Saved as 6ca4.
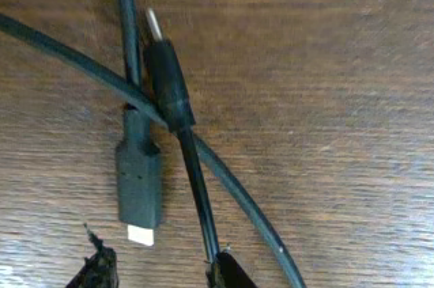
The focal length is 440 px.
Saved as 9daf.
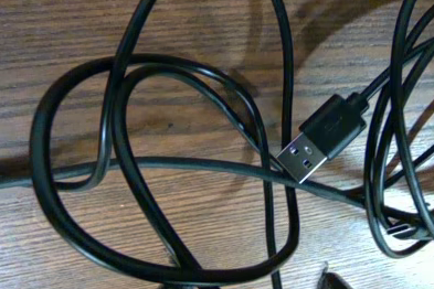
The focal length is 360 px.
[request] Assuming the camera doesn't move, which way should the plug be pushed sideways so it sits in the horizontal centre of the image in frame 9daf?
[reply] left
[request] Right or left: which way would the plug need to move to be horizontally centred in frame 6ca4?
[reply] right
